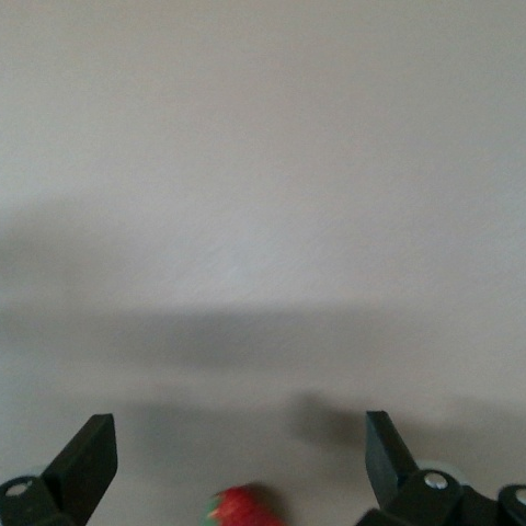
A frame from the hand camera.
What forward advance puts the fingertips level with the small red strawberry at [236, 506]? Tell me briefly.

Around 45 mm forward.

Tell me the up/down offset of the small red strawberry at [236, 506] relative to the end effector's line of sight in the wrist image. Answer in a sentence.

Go 70 mm down.

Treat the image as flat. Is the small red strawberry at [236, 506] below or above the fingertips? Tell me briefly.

In the image, the small red strawberry at [236, 506] is below the fingertips.

